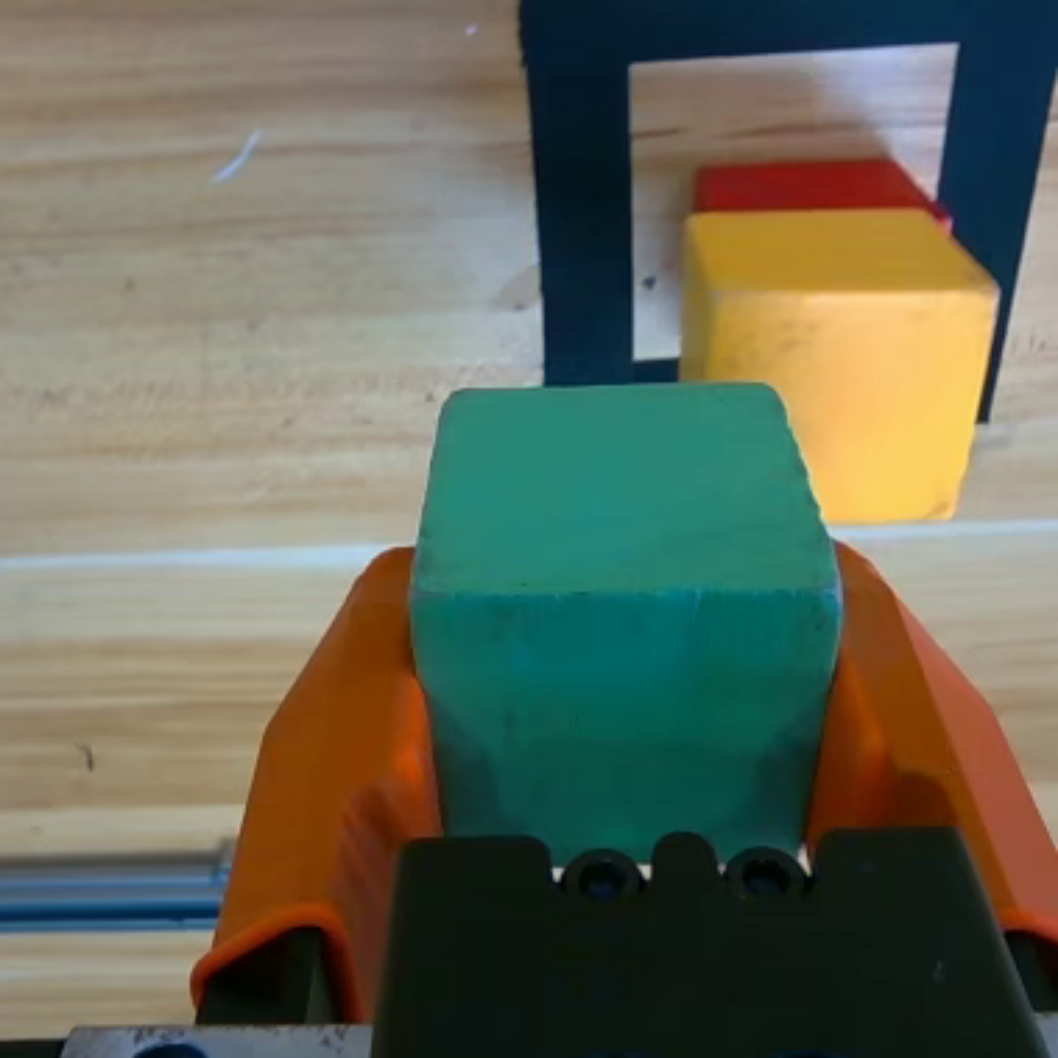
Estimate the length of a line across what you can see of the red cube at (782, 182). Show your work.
Real size ~ 4.3 cm
Edges: (697, 177), (925, 193)
Apparent size = sqrt((925 - 697)**2 + (193 - 177)**2) = 229 px
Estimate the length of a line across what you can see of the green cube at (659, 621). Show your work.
Real size ~ 4.1 cm
Edges: (414, 628), (841, 616)
Apparent size = sqrt((841 - 414)**2 + (628 - 616)**2) = 427 px
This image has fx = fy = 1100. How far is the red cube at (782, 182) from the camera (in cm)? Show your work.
Distance = focal length * real size / apparent size = 1100 * 4.3 / 229 = 20.7 cm
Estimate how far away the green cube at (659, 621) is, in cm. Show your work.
Distance = focal length * real size / apparent size = 1100 * 4.1 / 427 = 10.6 cm
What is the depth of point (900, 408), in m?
0.161
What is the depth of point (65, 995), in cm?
37.9
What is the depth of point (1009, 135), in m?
0.216
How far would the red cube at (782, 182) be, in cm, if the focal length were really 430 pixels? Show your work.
Distance = focal length * real size / apparent size = 430 * 4.3 / 229 = 8.1 cm
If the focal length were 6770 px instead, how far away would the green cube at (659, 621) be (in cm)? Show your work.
Distance = focal length * real size / apparent size = 6770 * 4.1 / 427 = 65.0 cm
